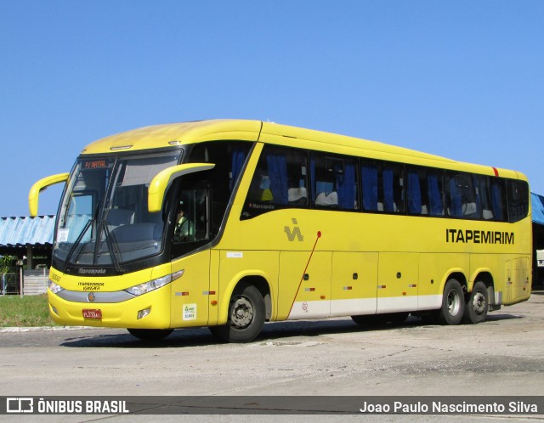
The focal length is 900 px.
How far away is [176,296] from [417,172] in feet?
25.9

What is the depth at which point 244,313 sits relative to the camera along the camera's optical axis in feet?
50.8

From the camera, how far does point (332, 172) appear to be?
17.4 metres

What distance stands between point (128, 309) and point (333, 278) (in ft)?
16.0

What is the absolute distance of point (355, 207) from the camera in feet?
59.1

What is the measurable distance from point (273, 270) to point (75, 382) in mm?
6203

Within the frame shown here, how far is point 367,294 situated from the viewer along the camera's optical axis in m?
18.4

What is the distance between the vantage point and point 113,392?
31.5 feet

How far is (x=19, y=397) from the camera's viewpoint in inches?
360

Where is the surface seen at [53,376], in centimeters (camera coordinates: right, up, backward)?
(-263, -200, -1090)

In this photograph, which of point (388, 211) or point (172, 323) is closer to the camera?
point (172, 323)

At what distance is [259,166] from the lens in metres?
15.6

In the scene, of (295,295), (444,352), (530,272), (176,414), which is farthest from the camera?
(530,272)

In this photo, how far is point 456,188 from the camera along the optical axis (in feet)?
69.9

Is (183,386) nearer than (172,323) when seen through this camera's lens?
Yes

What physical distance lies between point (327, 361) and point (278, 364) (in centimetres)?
85

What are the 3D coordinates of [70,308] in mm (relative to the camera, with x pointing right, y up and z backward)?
(-3251, -1567, -14531)

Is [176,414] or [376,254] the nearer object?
[176,414]

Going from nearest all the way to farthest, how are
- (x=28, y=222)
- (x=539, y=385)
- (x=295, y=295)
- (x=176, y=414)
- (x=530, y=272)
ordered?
(x=176, y=414), (x=539, y=385), (x=295, y=295), (x=530, y=272), (x=28, y=222)

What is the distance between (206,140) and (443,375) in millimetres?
5859

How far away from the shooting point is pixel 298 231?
1653 centimetres

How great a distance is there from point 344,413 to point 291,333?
10015mm

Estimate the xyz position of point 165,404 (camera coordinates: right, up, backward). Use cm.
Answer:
(-105, -190, -888)
